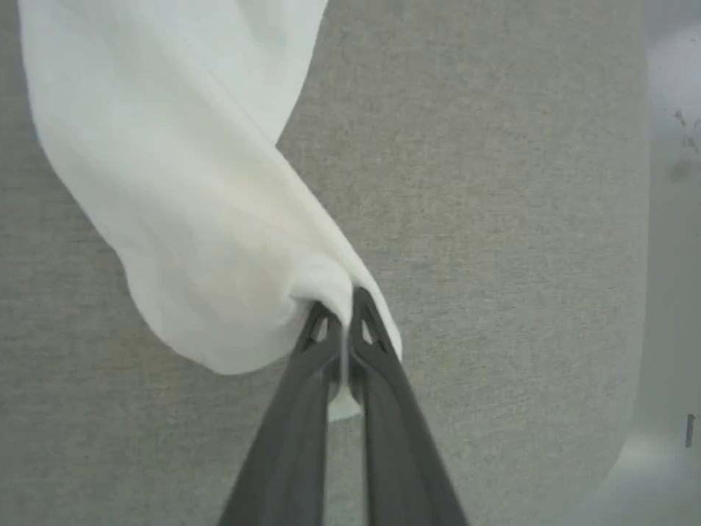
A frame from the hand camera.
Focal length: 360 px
does the camera sit more than 0.2 m from the surface at x=125, y=45
(yes/no) no
Tell me the distance from the viewpoint to the surface at x=314, y=66. 0.139 m
What's the distance from my viewpoint to the surface at x=241, y=106? 0.127 m
